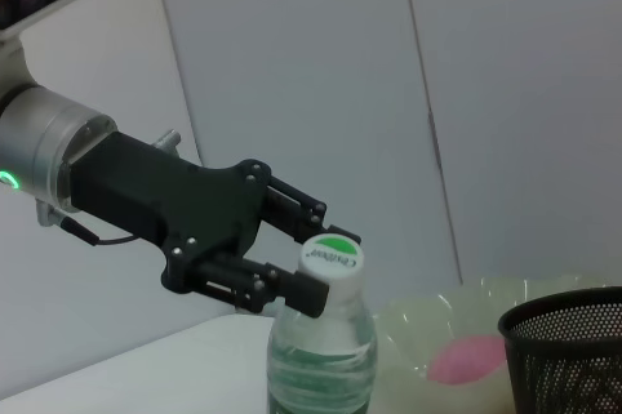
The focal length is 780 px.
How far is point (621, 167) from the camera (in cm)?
53.4
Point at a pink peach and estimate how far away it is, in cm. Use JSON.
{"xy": [467, 356], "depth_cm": 49.0}
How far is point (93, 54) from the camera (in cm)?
90.3
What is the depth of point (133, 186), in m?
0.38
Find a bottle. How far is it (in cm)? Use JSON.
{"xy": [321, 386], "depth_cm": 41.3}
